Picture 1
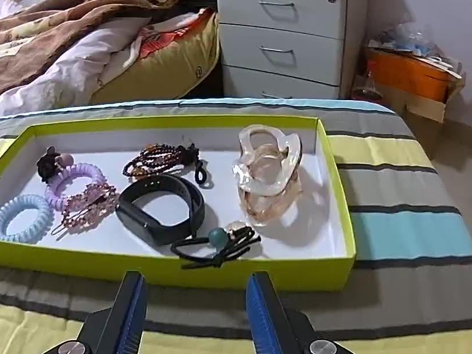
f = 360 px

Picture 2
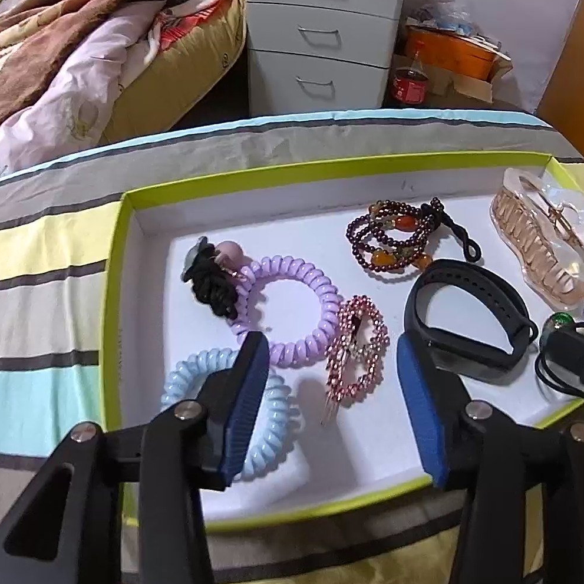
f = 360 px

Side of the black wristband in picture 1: left.
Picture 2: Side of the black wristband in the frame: right.
